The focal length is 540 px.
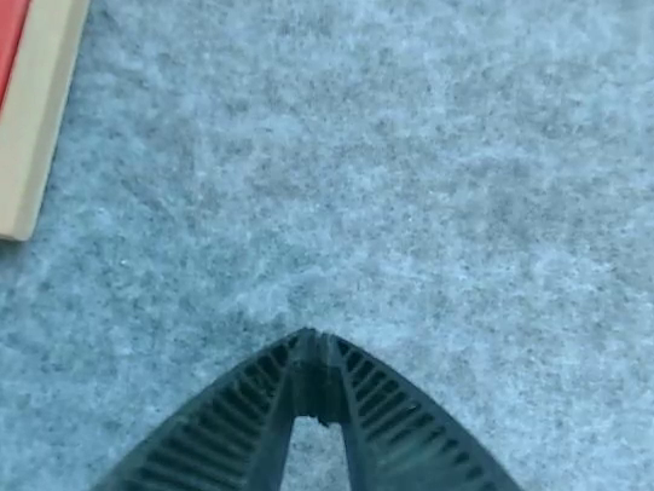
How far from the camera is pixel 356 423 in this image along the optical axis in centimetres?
9.4

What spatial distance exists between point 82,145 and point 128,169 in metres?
0.014

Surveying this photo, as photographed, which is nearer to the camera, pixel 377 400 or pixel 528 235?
pixel 377 400

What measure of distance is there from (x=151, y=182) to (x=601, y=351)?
0.122 meters

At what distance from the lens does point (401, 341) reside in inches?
5.34

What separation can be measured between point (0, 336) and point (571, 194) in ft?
0.484

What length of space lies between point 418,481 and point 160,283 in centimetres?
8.4

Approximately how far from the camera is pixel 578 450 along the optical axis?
0.131 meters

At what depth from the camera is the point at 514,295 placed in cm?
13.7

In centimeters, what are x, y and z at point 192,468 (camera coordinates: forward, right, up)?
(8.6, -2.1, -3.5)

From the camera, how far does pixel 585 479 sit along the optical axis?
0.130 metres

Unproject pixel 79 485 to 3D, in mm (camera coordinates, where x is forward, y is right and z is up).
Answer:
(132, -58, -56)

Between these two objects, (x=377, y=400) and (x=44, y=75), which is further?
(x=44, y=75)

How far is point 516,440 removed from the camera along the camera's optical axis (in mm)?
132

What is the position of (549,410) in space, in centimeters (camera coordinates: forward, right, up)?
(13.3, 5.5, -4.1)

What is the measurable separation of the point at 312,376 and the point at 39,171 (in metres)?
0.087

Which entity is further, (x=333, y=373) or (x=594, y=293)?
(x=594, y=293)

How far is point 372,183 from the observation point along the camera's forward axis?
0.142 m

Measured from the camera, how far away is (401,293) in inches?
5.41

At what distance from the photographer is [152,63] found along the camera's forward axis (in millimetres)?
148

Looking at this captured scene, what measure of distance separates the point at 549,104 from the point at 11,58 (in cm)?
13.9
